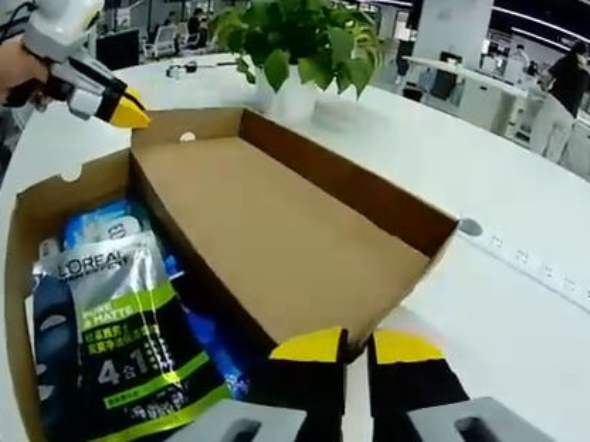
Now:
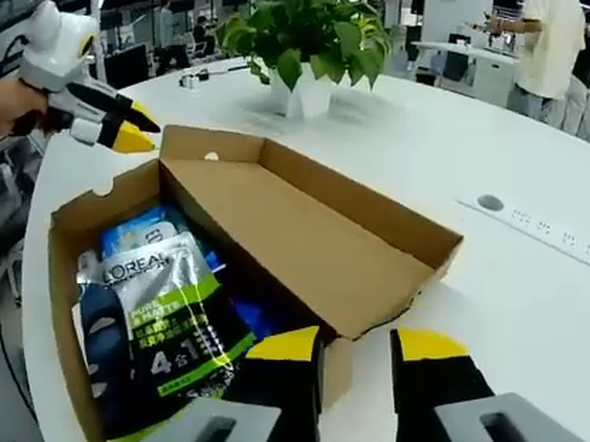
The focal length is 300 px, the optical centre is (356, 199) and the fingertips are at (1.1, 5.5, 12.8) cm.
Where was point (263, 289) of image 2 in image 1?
[217, 304]
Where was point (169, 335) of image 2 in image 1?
[119, 342]
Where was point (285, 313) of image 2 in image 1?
[238, 334]
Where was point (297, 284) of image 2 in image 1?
[255, 303]
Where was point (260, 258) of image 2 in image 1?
[218, 270]
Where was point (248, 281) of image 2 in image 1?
[205, 293]
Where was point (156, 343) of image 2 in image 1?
[105, 350]
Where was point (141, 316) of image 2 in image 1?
[92, 318]
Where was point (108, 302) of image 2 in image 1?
[61, 298]
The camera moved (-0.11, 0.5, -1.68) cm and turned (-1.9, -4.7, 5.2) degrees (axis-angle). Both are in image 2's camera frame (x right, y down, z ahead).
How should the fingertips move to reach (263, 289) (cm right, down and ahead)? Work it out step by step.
Match in image 1: (217, 304)
Lens distortion: too large to triangulate
Depth ≈ 18.2 cm
Right of the camera ≈ -6.0 cm
Down from the camera ≈ 5.9 cm
From the fingertips = (right, down, depth) - fingertips = (-6.0, 5.9, 18.2) - (1.1, 5.5, 12.8) = (-7.1, 0.4, 5.4) cm
Between the fingers? no
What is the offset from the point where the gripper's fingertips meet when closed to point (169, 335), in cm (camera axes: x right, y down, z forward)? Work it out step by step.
Match in image 1: (119, 342)
Lens distortion: too large to triangulate
Depth ≈ 14.6 cm
Right of the camera ≈ -11.6 cm
Down from the camera ≈ 8.5 cm
From the fingertips = (right, down, depth) - fingertips = (-11.6, 8.5, 14.6) - (1.1, 5.5, 12.8) = (-12.7, 3.0, 1.8) cm
Between the fingers? no
